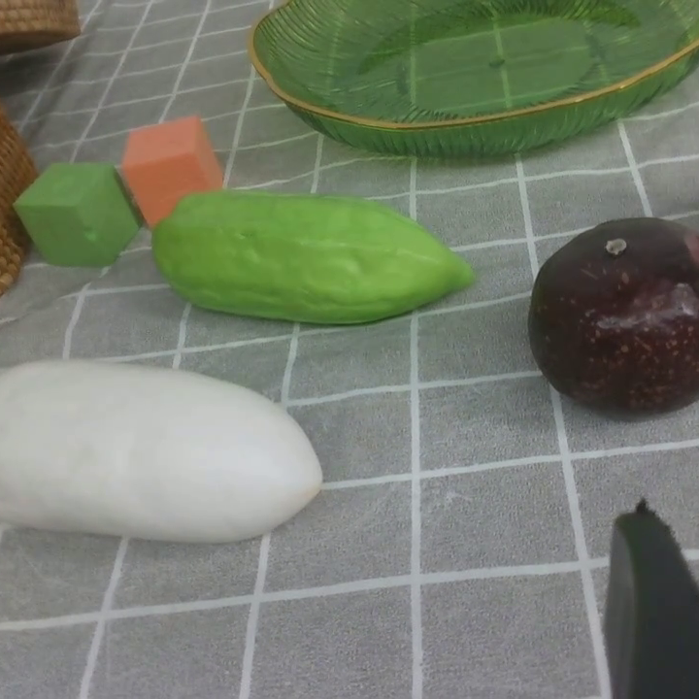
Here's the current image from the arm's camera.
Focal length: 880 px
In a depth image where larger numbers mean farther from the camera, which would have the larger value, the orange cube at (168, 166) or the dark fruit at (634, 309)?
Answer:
the orange cube
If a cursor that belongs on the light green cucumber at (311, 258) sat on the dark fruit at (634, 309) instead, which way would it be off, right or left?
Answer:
right
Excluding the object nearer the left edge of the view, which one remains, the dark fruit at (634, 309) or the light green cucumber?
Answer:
the dark fruit
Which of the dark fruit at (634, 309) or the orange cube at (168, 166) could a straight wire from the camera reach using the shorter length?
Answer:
the dark fruit
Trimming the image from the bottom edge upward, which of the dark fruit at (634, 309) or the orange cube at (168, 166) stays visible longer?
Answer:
the orange cube
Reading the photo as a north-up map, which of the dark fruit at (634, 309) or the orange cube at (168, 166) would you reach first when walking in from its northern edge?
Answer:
the orange cube
